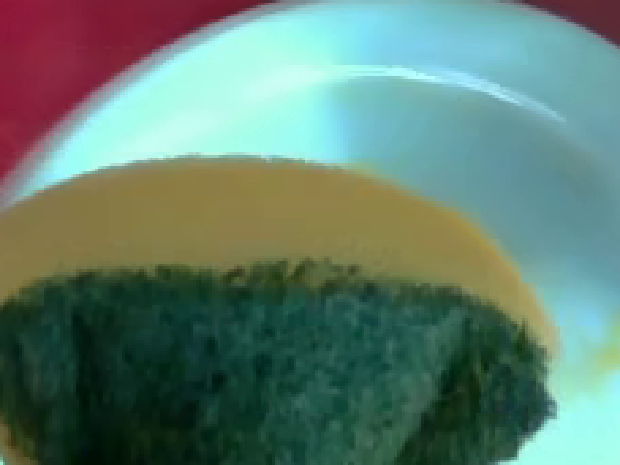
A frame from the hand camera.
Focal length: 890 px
Which one is less deep in the scene, the surface at (x=248, y=123) or the surface at (x=172, y=439)?
=> The surface at (x=172, y=439)
Which one is less deep in the scene, the surface at (x=129, y=422) or the surface at (x=569, y=401)?
=> The surface at (x=129, y=422)
Which one is less deep in the scene, the surface at (x=210, y=401) or the surface at (x=365, y=66)?
=> The surface at (x=210, y=401)
